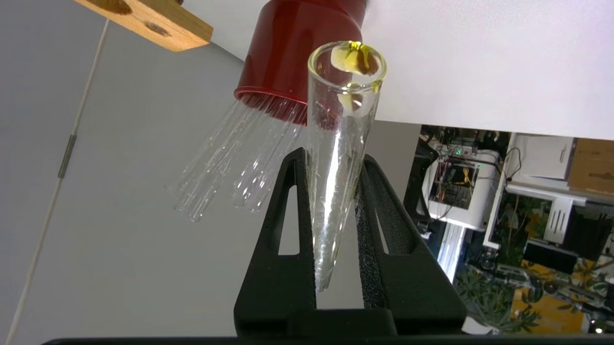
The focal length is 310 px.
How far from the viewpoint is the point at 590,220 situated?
235.4 centimetres

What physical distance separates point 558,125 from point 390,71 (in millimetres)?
201

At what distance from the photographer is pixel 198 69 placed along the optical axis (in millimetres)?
387

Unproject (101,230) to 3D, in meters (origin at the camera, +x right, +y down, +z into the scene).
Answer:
(-0.223, 0.067, 0.339)

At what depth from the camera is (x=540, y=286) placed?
2585mm

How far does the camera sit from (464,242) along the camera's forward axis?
303.8cm

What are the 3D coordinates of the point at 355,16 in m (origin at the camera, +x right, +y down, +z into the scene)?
(0.036, -0.107, 0.213)

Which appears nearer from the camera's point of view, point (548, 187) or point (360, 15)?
point (360, 15)

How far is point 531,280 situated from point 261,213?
120.33 inches

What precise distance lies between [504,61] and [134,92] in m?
0.361

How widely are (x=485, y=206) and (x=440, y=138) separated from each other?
700 millimetres

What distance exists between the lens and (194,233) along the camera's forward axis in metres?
0.423

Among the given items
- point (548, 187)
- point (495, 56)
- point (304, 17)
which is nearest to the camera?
point (304, 17)

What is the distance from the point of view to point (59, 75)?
0.944ft

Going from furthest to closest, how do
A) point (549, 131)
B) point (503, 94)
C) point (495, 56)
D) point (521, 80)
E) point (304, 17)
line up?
point (549, 131) > point (503, 94) > point (521, 80) > point (495, 56) > point (304, 17)

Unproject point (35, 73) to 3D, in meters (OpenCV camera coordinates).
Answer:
(-0.241, -0.087, 0.275)

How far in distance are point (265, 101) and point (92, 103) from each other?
194mm

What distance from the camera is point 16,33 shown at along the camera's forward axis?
26.1cm

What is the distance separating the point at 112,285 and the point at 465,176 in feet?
9.151

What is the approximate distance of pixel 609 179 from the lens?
185.1 centimetres

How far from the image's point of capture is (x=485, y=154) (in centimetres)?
255.2

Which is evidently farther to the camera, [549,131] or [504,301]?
[504,301]

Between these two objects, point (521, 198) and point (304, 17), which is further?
point (521, 198)
